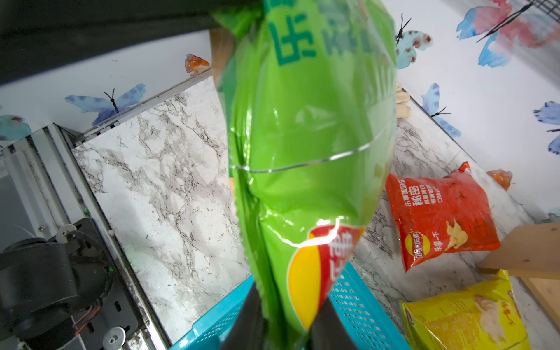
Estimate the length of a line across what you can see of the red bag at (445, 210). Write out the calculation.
True span ≈ 17.9 cm
Edge pixels: (395, 223), (487, 200)
Span in the image = √((487 - 395)² + (223 - 200)²) = 95 px
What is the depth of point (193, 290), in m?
0.33
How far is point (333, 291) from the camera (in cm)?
32.2
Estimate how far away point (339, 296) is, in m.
0.31
